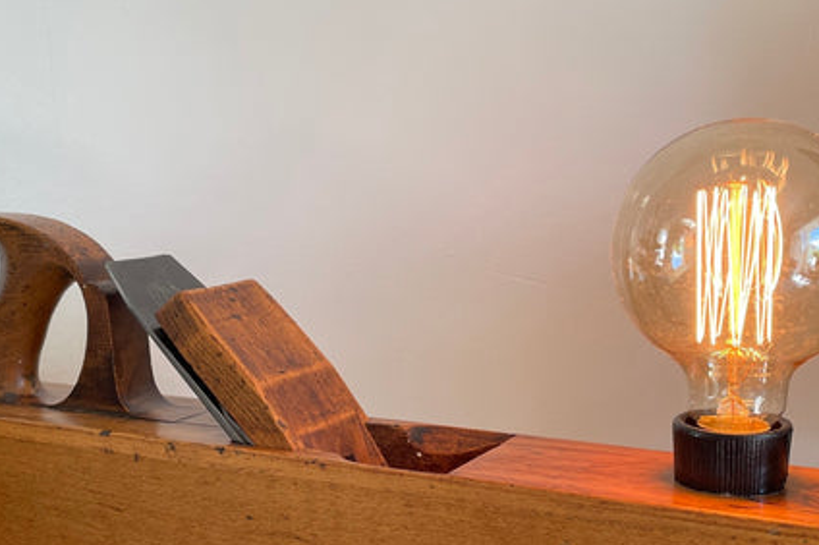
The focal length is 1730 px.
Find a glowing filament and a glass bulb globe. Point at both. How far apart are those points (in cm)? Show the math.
Glowing filament: pixel (736, 263), depth ≈ 62.0 cm
Glass bulb globe: pixel (744, 263), depth ≈ 61.8 cm
Offset in the image plane ≈ 0.2 cm
Depth offset = 62.0 - 61.8 = 0.2 cm
Total distance = √(offset in the image plane² + depth offset²) = √(0.2² + 0.2²) = 0.3 cm
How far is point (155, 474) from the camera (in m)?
0.69
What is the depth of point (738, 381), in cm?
64.4
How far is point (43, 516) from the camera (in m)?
0.72
